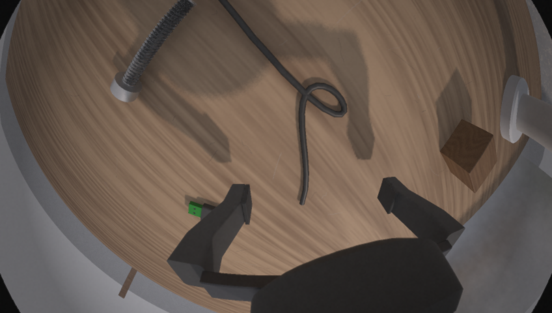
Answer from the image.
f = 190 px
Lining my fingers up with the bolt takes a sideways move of 12.2 cm left.
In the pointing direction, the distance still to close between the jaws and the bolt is 0.6 cm.
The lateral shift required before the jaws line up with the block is 12.8 cm right.
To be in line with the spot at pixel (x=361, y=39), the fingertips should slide 2.5 cm right.
